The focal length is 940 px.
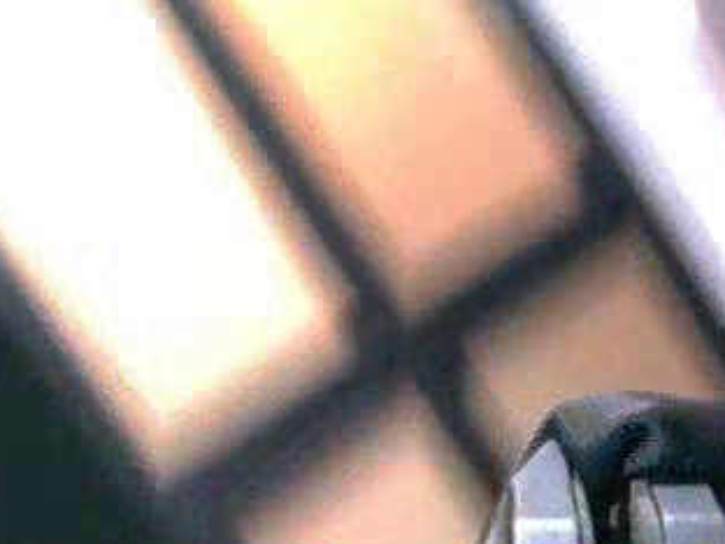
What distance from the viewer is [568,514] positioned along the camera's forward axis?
84 mm

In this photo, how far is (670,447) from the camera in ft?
0.30

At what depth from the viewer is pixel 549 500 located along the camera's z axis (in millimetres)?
86

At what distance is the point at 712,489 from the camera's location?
93 mm

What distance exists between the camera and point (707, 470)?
3.65 inches
